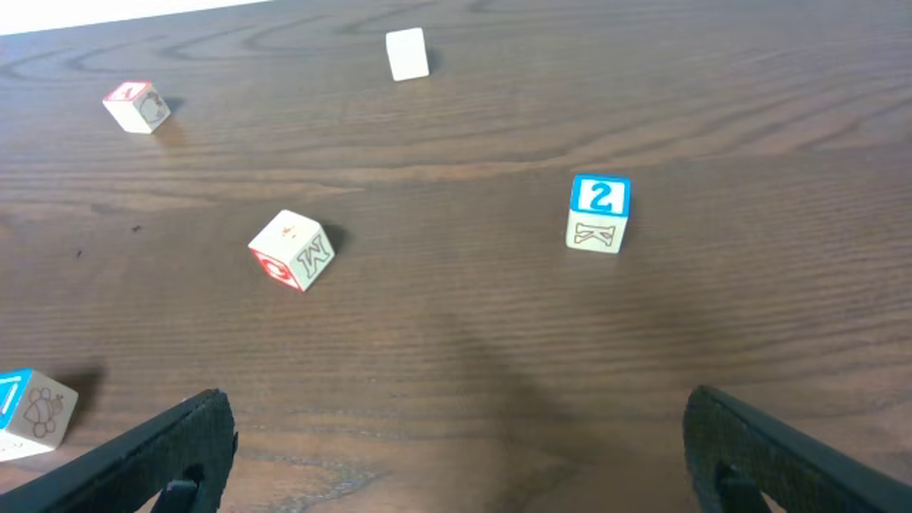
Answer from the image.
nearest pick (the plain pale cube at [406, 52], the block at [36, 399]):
the block
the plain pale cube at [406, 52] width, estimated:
3.0 centimeters
